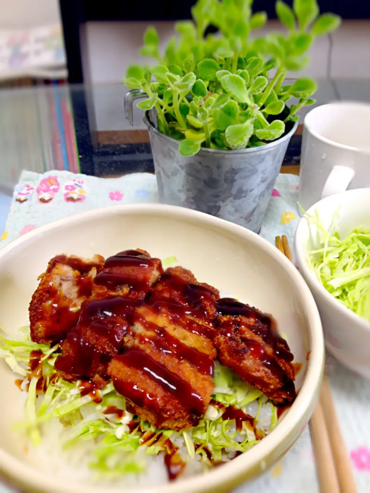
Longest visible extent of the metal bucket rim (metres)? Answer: 0.099 m
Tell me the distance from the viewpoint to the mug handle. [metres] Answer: 0.448 m
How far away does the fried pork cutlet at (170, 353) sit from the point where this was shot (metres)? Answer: 0.359 m
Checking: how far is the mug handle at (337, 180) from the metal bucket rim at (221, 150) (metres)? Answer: 0.093 m
